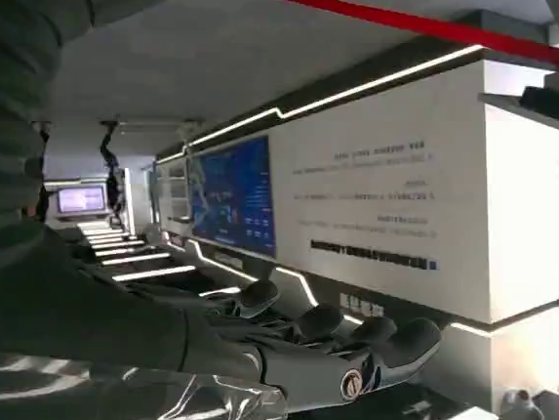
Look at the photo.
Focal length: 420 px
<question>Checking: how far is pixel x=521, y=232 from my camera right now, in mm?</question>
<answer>3114 millimetres</answer>
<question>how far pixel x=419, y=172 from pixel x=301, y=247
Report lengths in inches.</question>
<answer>89.6 inches</answer>
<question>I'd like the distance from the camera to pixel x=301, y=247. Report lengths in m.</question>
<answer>5.422 metres</answer>
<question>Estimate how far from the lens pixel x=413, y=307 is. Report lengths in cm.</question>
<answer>362.7 centimetres</answer>
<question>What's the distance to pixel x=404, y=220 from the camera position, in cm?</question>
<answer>368.3 centimetres</answer>
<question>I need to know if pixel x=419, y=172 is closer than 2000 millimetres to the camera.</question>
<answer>no</answer>
